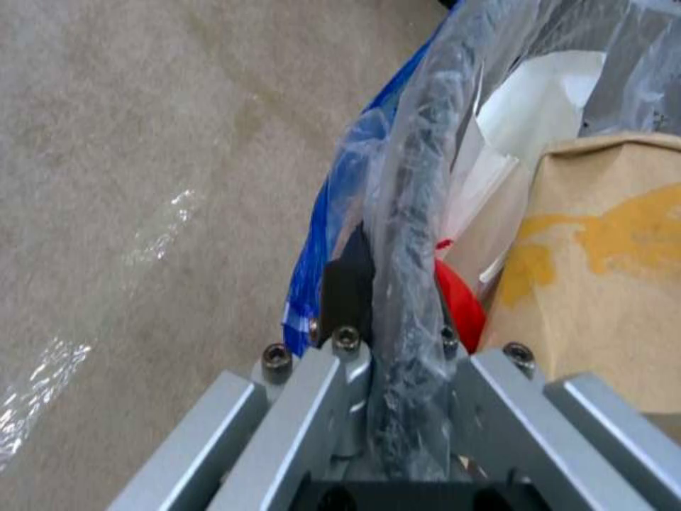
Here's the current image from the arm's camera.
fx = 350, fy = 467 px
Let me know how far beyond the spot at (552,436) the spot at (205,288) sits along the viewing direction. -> Roughly 42.7 cm.
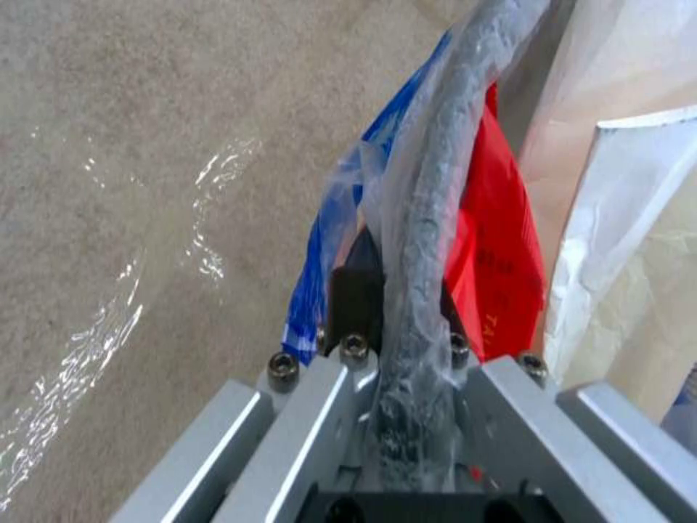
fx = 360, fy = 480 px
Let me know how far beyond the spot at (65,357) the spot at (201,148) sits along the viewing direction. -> Roughly 12.2 cm.
